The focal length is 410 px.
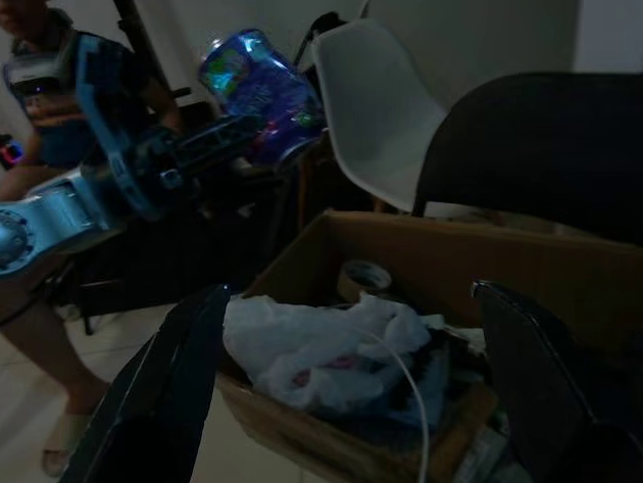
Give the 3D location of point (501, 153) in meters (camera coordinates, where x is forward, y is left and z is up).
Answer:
(0.533, -0.233, 0.114)

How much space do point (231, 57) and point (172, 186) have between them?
9.8cm

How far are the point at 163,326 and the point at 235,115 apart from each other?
0.230m

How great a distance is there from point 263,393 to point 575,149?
438 millimetres

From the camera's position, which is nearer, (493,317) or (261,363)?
(493,317)

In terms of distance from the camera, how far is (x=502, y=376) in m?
0.093

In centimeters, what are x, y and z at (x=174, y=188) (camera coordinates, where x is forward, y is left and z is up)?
(28.6, 10.2, 3.7)

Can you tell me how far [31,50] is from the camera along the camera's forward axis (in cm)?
106.2

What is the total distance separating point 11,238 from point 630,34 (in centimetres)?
61.2

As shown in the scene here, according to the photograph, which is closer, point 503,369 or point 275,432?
point 503,369

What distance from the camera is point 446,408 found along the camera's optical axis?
0.450 m

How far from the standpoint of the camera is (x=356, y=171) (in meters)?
1.034

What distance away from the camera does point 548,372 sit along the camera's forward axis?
0.252 feet

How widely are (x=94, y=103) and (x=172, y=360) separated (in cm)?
25.5

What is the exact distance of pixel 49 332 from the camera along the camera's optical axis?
1.072m

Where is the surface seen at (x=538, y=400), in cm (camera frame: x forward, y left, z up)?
(7.8, -4.1, -3.0)

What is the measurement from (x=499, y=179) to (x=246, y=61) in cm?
38.2

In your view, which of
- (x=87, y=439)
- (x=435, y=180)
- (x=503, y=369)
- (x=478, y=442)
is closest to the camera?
(x=87, y=439)

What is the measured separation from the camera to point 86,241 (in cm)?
30.0

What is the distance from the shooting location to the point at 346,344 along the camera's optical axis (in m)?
0.439

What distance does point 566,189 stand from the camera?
18.90 inches

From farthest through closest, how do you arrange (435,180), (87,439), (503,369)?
1. (435,180)
2. (503,369)
3. (87,439)

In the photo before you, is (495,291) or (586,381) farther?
(495,291)
